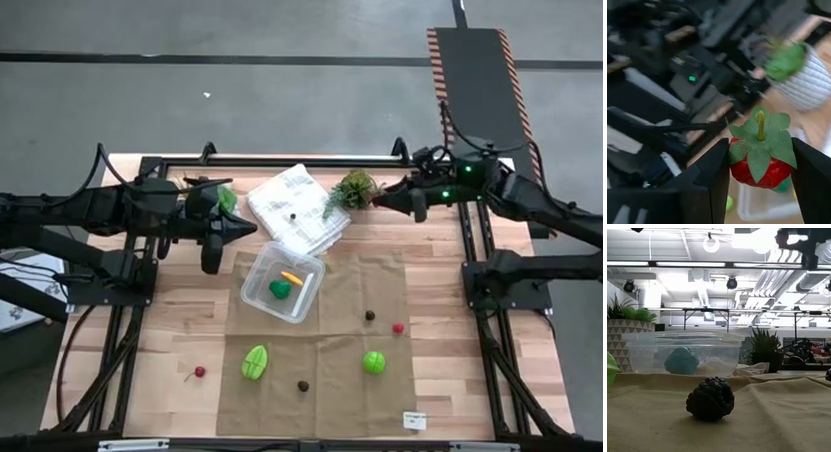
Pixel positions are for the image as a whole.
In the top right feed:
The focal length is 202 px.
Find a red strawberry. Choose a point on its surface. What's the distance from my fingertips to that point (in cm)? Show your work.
Where the fingertips would meet: at (762, 146), depth ≈ 10.9 cm
Red strawberry: at (759, 161), depth ≈ 8.8 cm
Ahead = object depth - fingertip depth = 8.8 - 10.9 = -2.1 cm
Right of the fingertips ≈ -0.3 cm
Down from the fingertips ≈ 0.3 cm
Straight-line distance = √(ahead² + right² + down²) = √((-2.1)² + (-0.3)² + 0.3²) = 2.1 cm
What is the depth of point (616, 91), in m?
2.884
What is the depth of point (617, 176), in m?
0.798
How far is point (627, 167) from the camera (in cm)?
180.1
